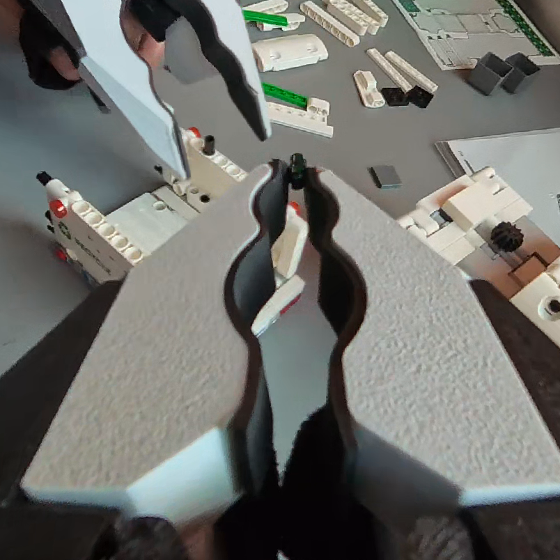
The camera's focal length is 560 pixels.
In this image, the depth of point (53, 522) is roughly 6 cm.
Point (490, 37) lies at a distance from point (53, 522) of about 52 cm.
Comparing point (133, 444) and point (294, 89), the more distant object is point (294, 89).
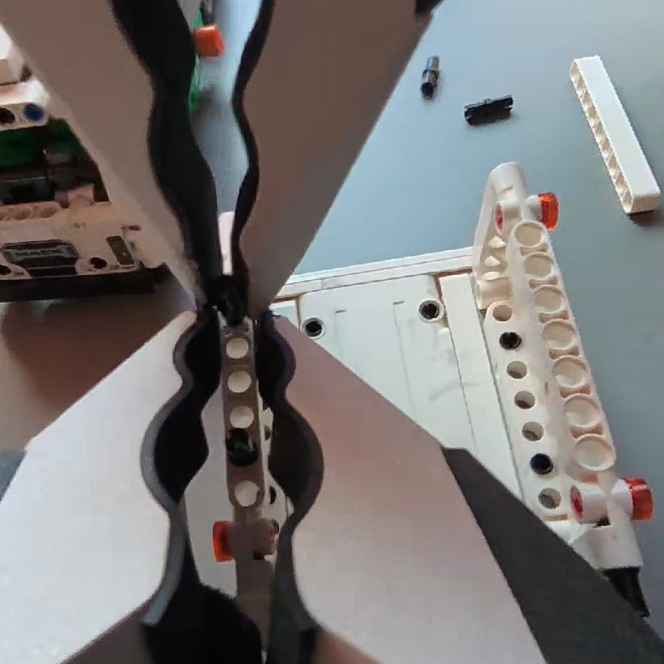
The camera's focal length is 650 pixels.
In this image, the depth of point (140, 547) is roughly 8 cm.
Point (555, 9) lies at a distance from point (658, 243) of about 12 cm.
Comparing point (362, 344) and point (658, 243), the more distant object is point (658, 243).
